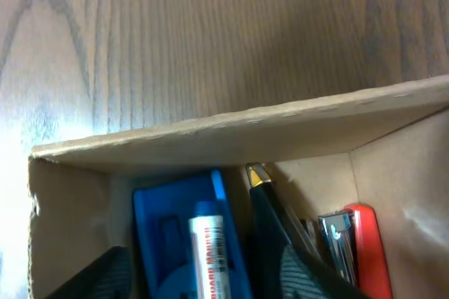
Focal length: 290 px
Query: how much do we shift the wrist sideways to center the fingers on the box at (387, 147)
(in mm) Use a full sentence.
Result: The side offset from the fingertips to the box at (387, 147) works out to 83 mm right.
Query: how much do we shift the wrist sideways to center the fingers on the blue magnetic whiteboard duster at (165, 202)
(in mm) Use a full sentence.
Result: The side offset from the fingertips to the blue magnetic whiteboard duster at (165, 202) works out to 22 mm left.
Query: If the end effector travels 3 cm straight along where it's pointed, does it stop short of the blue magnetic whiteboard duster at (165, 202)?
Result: Yes
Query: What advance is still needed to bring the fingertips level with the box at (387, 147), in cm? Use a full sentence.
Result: For the fingertips to be even with the box at (387, 147), the arm must advance 5 cm.
